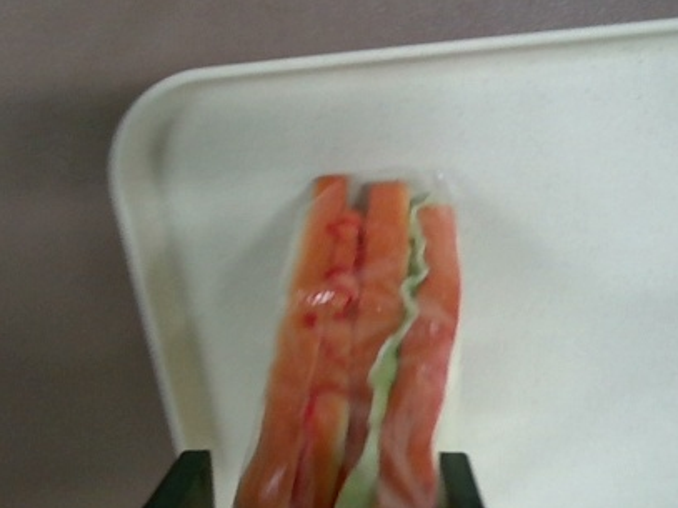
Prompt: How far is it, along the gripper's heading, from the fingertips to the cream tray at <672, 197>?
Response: It's 6.2 cm.

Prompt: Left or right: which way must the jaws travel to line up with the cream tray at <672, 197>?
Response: Confirmed: right.

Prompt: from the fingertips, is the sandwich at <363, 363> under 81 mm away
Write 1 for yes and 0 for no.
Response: 1

